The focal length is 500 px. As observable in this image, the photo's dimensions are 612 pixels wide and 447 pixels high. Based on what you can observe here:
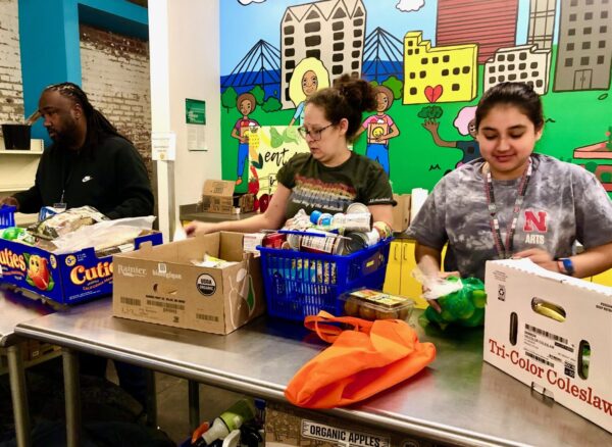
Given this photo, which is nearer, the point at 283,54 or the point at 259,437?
the point at 259,437

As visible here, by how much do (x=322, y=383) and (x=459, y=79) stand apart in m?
3.02

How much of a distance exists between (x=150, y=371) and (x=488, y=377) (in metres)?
1.70

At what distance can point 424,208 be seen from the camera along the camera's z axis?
1.75 m

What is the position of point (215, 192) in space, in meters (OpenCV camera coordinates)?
(-0.75, -0.26, 4.12)

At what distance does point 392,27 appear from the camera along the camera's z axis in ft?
12.1

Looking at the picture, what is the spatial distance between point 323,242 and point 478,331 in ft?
1.76

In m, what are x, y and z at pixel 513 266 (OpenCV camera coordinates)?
(0.46, 0.10, 1.09)

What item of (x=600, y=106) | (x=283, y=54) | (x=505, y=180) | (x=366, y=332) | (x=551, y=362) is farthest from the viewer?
(x=283, y=54)

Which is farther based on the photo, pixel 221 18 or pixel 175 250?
pixel 221 18

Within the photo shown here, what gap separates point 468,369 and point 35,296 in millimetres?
1420

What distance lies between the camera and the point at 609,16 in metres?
3.03

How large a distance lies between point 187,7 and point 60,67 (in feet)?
4.47

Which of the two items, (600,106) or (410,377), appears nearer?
(410,377)

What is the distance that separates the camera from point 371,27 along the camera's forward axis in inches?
148

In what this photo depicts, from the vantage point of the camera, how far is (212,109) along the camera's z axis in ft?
14.3

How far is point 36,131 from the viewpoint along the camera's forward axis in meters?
4.61

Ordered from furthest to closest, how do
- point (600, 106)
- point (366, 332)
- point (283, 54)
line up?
point (283, 54) > point (600, 106) > point (366, 332)

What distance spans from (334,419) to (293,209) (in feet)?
3.43

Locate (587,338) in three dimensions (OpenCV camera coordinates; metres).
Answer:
(0.52, 0.21, 0.91)

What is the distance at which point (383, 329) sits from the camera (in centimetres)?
120

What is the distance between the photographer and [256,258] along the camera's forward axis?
1.48 meters

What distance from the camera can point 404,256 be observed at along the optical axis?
322 centimetres
